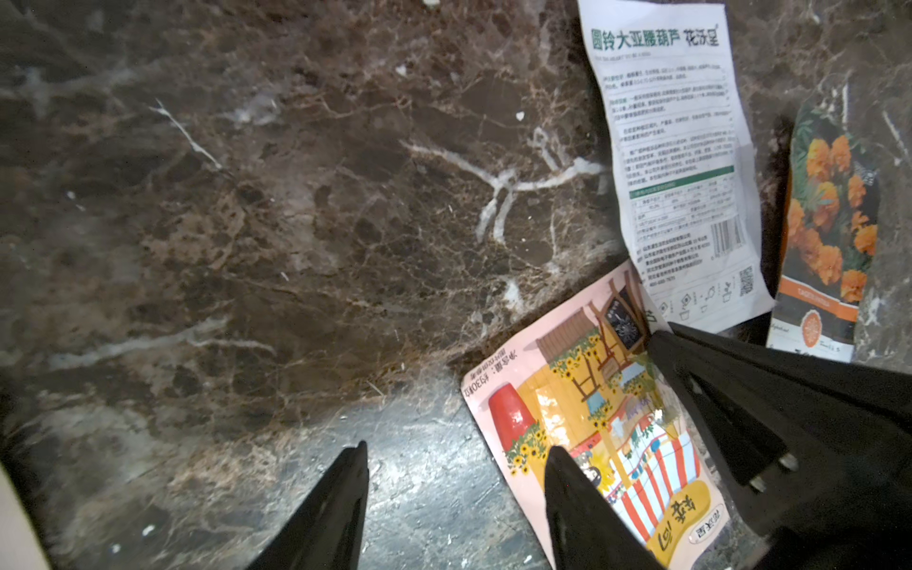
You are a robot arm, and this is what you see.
1. What's the straight-line gap from fingertip to the orange-flower packet at (812, 248)?
28.5cm
